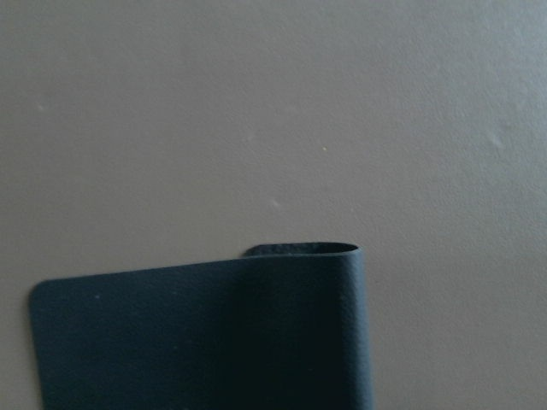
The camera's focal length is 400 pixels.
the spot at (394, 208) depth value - 0.17 m
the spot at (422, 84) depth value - 0.16 m
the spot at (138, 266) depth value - 0.17 m
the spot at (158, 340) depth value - 0.17 m
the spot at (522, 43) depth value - 0.16 m
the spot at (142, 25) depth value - 0.17 m
